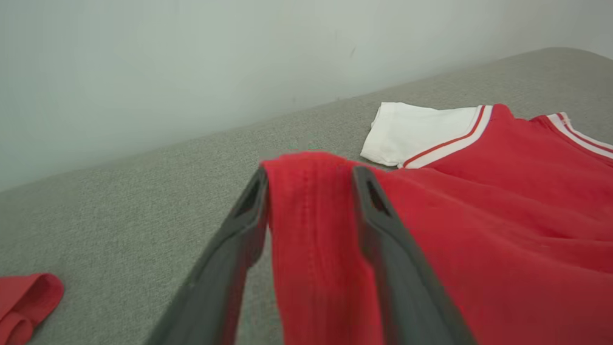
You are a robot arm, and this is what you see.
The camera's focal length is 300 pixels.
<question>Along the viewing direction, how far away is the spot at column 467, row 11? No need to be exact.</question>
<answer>about 54 centimeters</answer>
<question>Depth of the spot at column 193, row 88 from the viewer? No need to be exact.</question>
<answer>about 42 centimeters</answer>
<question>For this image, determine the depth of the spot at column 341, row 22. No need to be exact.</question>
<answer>about 45 centimeters</answer>
